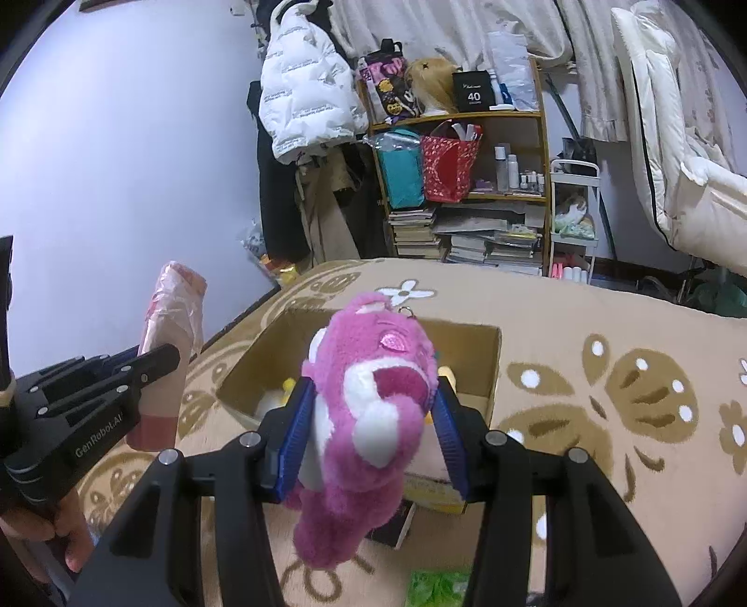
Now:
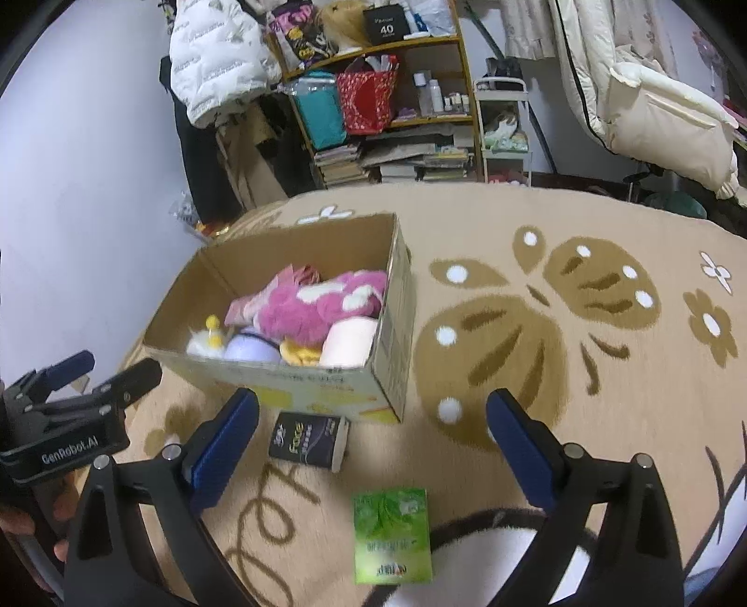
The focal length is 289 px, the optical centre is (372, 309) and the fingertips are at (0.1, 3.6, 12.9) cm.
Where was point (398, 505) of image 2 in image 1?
[452, 584]
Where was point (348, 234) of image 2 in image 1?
[448, 336]
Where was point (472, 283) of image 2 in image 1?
[542, 390]
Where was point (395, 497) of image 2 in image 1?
[451, 578]
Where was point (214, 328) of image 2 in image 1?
[290, 390]
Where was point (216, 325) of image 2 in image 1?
[293, 387]
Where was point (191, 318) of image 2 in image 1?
[265, 376]
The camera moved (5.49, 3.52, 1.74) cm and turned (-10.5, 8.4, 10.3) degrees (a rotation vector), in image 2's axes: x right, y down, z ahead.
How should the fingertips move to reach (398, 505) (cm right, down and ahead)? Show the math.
Match in image 1: (452, 584)
Lens distortion: too large to triangulate
Depth by eye ≈ 16.9 cm
Right of the camera ≈ 1.8 cm
Down from the camera ≈ 13.8 cm
Offset = (right, down, depth) - fingertips = (1.8, 13.8, 16.9) - (0.1, 3.6, 12.9) = (1.7, 10.2, 4.0) cm
Between the fingers? no
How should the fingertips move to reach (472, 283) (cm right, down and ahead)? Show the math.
Match in image 1: (542, 390)
Lens distortion: too large to triangulate
Depth by eye ≈ 31.3 cm
Right of the camera ≈ 11.3 cm
Down from the camera ≈ -3.0 cm
Offset = (right, down, depth) - fingertips = (11.3, -3.0, 31.3) - (0.1, 3.6, 12.9) = (11.2, -6.6, 18.4) cm
Between the fingers? no
